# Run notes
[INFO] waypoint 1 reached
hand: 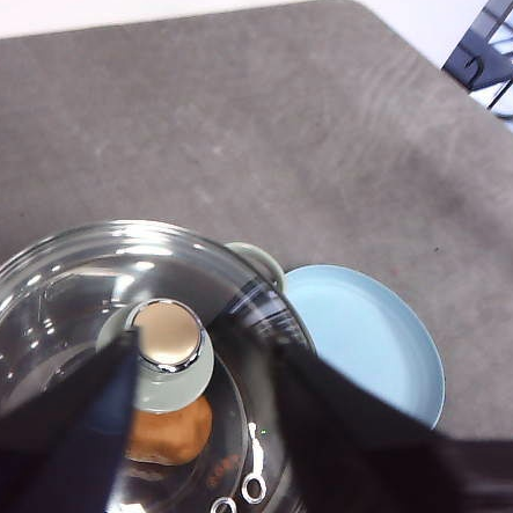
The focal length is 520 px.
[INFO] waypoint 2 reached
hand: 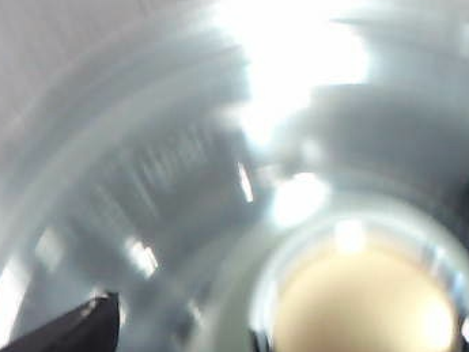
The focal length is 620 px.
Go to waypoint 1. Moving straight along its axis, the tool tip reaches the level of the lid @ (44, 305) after 203 millimeters.
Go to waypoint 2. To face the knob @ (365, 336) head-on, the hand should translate 10 millimeters to the right and 4 millimeters down.
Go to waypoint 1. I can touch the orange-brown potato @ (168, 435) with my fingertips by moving 23 millimeters to the left, 165 millimeters down and 154 millimeters forward.
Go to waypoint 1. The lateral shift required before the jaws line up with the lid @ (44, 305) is 108 millimeters to the left.
